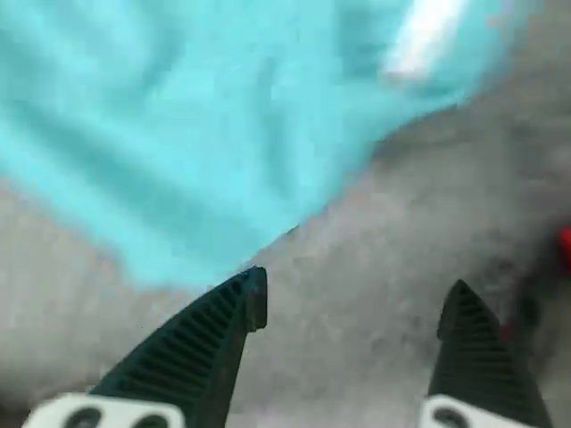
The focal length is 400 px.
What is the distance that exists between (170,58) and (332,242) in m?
0.105

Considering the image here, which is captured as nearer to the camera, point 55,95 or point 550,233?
point 55,95

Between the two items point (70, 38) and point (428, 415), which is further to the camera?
point (70, 38)

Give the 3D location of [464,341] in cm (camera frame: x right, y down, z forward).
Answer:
(4.0, 3.0, 9.5)

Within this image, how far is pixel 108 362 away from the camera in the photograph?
0.761 feet

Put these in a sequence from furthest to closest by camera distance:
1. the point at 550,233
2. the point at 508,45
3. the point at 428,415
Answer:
the point at 550,233, the point at 508,45, the point at 428,415

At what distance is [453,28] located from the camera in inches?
5.91

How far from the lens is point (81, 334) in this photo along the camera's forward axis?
0.223m

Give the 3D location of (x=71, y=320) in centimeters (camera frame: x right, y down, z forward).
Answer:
(-12.0, 5.7, 21.8)

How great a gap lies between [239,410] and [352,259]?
0.420 feet

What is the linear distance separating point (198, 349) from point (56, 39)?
5.29 inches

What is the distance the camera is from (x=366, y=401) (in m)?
0.242

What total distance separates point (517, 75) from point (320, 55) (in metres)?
0.077

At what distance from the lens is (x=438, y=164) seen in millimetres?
173

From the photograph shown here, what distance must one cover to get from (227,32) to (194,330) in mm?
110

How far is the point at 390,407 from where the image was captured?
244mm

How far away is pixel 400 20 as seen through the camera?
0.489 ft

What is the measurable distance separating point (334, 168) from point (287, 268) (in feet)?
0.185

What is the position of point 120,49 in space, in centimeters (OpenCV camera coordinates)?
(-6.6, -6.3, 15.5)

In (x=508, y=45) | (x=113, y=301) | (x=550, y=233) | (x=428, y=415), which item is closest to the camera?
(x=428, y=415)

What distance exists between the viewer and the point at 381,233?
188mm

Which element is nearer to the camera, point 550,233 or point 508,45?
point 508,45

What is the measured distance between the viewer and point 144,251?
19.6 cm
